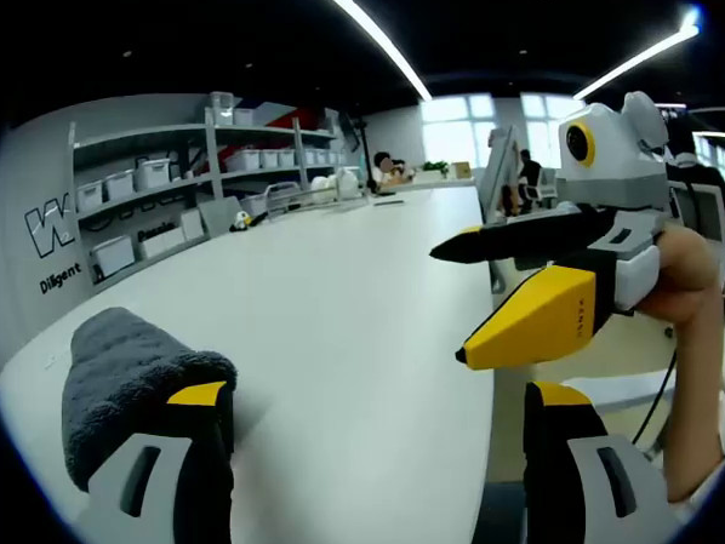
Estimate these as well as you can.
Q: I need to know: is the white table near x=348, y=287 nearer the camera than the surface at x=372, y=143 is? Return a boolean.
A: True
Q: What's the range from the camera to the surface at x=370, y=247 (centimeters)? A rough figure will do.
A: Close to 42 cm.
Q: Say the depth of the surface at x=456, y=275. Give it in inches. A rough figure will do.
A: That's 10 in.
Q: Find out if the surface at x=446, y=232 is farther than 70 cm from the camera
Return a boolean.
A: False
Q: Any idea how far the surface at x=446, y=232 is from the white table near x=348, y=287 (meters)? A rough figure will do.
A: I get 0.24 m.
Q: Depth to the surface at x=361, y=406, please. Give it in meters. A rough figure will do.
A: About 0.12 m from the camera.
